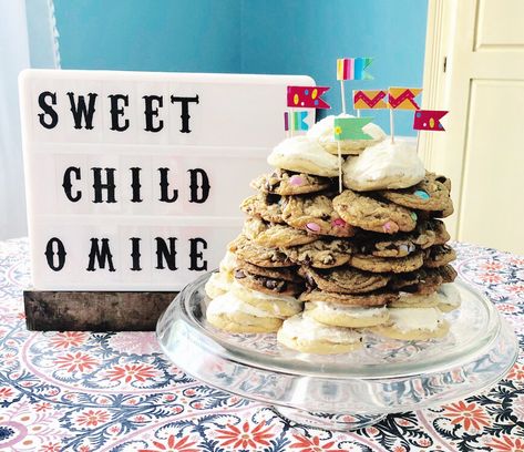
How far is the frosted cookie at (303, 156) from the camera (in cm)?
65.4
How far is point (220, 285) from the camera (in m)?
0.744
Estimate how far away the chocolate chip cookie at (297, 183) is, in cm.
65.7
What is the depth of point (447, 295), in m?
0.719
